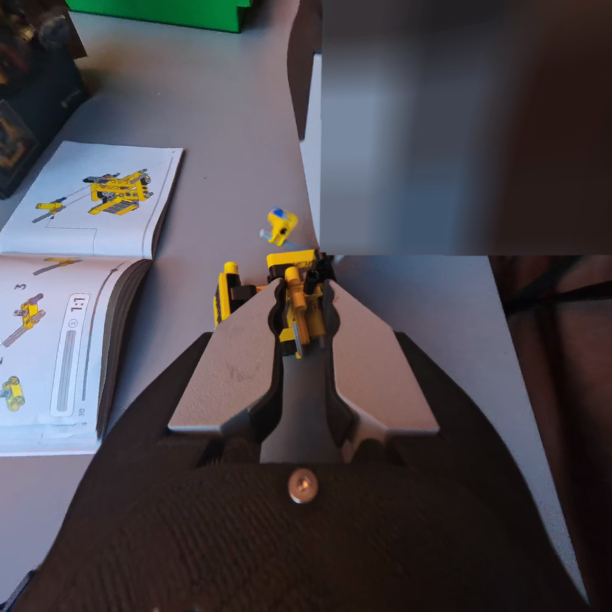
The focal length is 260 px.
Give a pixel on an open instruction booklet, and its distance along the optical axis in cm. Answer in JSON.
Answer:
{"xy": [83, 265], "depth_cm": 15.5}

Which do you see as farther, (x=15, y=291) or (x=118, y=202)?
(x=118, y=202)

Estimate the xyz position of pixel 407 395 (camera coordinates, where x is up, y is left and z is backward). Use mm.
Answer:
(-25, -28, -72)

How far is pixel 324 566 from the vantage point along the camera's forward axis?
0.040 meters

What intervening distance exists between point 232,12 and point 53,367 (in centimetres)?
42.6

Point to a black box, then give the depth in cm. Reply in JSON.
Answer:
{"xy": [29, 99], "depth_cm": 20.3}

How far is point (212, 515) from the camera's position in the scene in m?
0.046

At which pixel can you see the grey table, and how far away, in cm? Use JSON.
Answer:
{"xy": [215, 115], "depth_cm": 25.8}

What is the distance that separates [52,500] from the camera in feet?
0.411

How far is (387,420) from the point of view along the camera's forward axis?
0.065m

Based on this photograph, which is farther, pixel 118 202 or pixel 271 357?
pixel 118 202

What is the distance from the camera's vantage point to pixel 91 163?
0.216m

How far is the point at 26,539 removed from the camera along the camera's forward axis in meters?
0.119

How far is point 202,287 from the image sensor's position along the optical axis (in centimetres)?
17.9

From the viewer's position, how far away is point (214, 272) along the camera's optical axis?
185 millimetres

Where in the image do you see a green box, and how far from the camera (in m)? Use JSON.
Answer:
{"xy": [159, 13], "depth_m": 0.315}

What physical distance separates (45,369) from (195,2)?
0.428 meters

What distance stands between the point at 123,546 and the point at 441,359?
0.177 m

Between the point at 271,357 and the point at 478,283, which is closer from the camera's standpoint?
the point at 271,357

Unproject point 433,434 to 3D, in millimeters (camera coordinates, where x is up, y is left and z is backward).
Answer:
(-31, -31, -63)

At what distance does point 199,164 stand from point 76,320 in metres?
0.165
